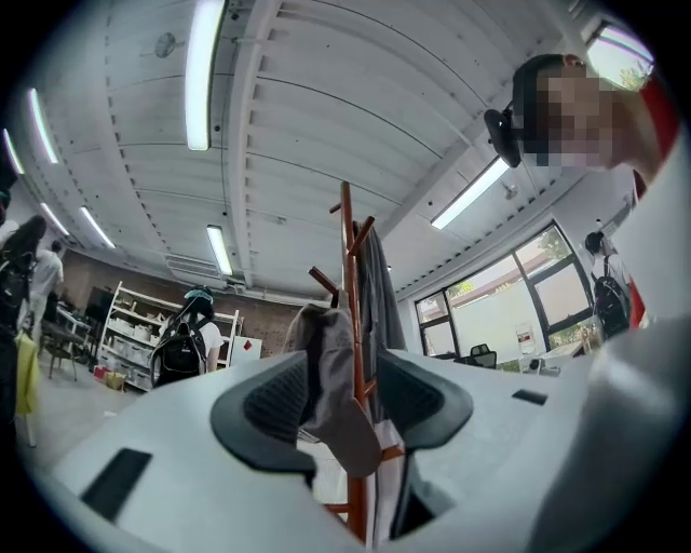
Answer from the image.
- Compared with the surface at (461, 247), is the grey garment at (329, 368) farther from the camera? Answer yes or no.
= No
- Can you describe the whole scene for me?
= This is a wide fisheye view of a bright indoor workspace with a white ceiling and long strip lights. A wooden coat rack with a cap and a dark cloth hanging on it stands in the middle, seen beyond the black gripper jaws. Several people, some wearing backpacks, stand around the room, with shelves at the back left and windows on the right.
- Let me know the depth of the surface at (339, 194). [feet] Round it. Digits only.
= 6
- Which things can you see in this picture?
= A wooden coat rack, a cap, a hanging dark cloth, black gripper jaws, people with backpacks, white shelves, ceiling lights, a chair and windows.
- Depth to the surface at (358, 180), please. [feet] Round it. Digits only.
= 6
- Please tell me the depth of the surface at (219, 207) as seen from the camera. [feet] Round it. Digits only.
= 6
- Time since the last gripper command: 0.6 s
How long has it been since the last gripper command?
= 0.6 s
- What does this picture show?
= It shows a gripper's view of a wooden coat rack with a cap and cloth on it, in a room where several people are standing.
